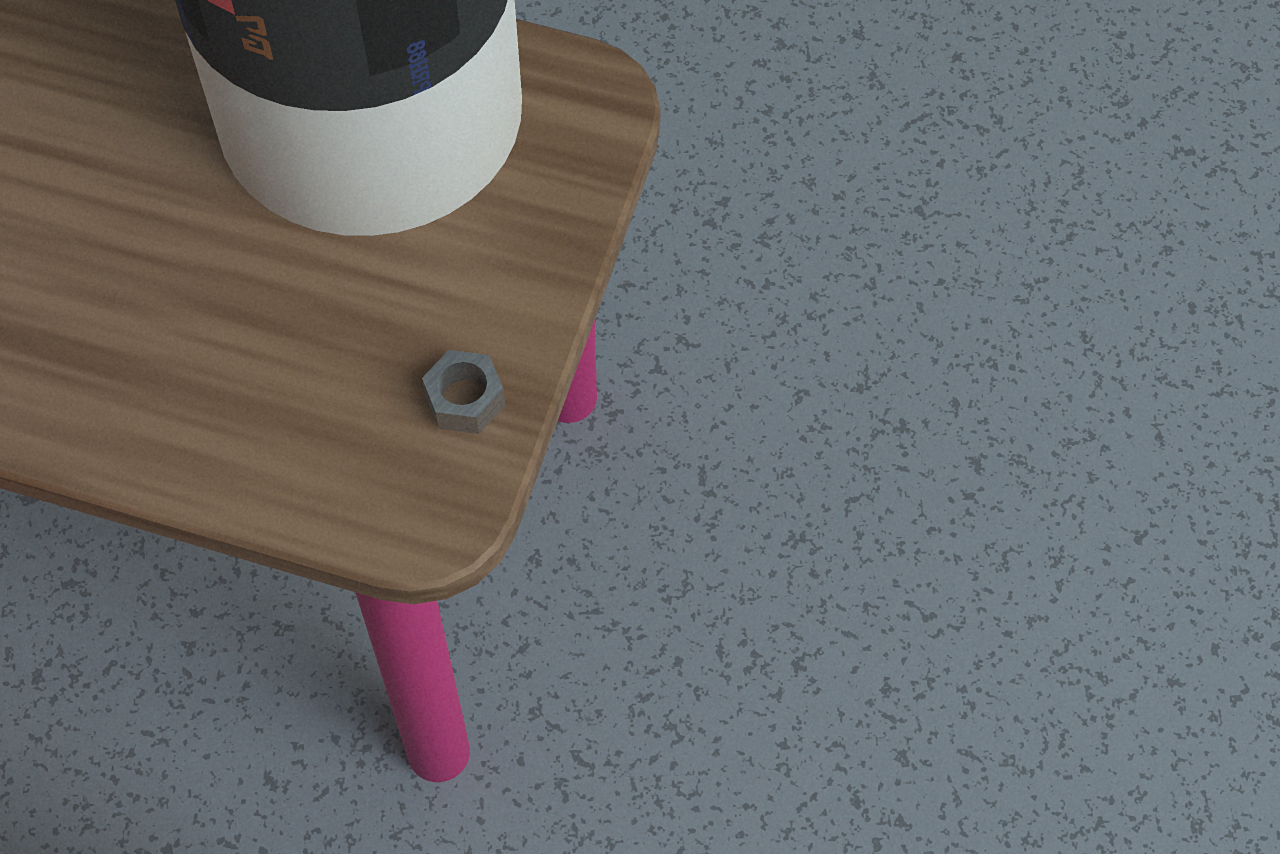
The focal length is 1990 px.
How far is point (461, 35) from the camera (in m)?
0.341
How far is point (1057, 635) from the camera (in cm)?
48.9
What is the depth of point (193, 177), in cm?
38.5
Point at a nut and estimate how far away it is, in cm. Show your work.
Pixel: (459, 371)
Edge pixels: (448, 351), (480, 431)
Size in the image = √((480 - 448)² + (431 - 351)²) = 86 px
Real size ≈ 1.6 cm
Distance from the camera = focal length · real size / size in the image = 1990 · 1.6 / 86 = 37.0 cm
